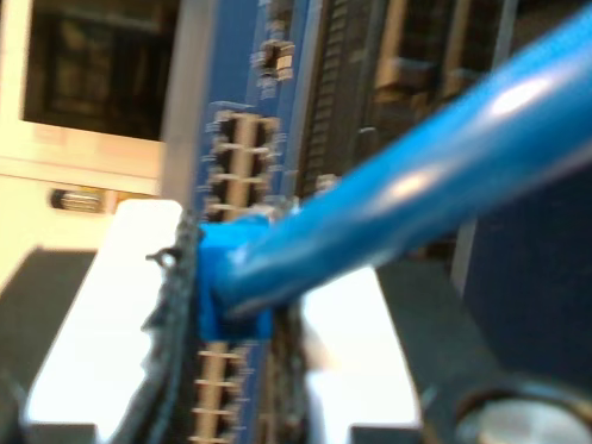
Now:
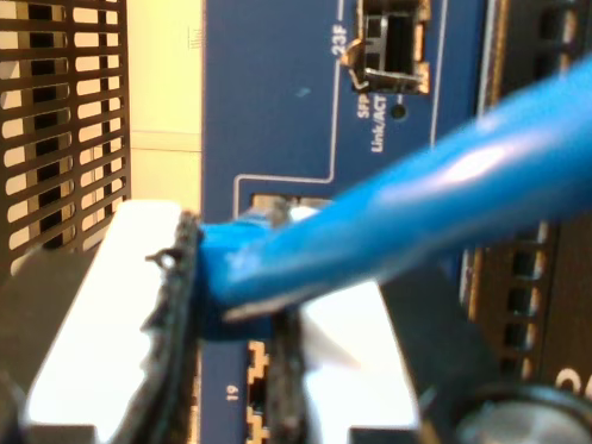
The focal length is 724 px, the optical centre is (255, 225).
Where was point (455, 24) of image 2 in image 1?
[297, 56]
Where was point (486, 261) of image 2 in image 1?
[304, 135]
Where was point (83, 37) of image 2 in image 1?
out of view
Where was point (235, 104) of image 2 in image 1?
[219, 74]
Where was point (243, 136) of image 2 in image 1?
[221, 86]
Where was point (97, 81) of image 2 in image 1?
out of view
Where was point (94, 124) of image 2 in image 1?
out of view
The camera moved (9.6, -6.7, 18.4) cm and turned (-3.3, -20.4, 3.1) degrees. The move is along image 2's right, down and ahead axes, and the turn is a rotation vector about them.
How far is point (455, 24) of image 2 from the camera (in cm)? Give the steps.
Same point in image 1: (297, 56)
Lens distortion: small
Without the rotation = (297, 56) rotated by (3.3, 20.4, -3.1) degrees = (564, -16)
Parallax in x = 564 − 455 = 109 px
Pixels from centre = 564 − 255 = 309 px
Depth = (focal length × move right − pixels from centre × move ahead) / parallax = (724 × 9.6 − 309 × 18.4) / 109 = (6950.4 − 5685.6) / 109 = 1264.8 / 109 = 11.6 cm
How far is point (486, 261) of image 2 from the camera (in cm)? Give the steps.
Same point in image 1: (304, 135)
Lens distortion: small
Without the rotation = (304, 135) rotated by (3.3, 20.4, -3.1) degrees = (576, 71)
Parallax in y = 71 − 261 = -190 px
Pixels from centre = 71 − 225 = -154 px
Depth = (focal length × move down − pixels from centre × move ahead) / parallax = (724 × (-6.7) − (-154) × 18.4) / (-190) = (-4850.8 − (-2833.6)) / (-190) = -2017.2 / (-190) = 10.6 cm
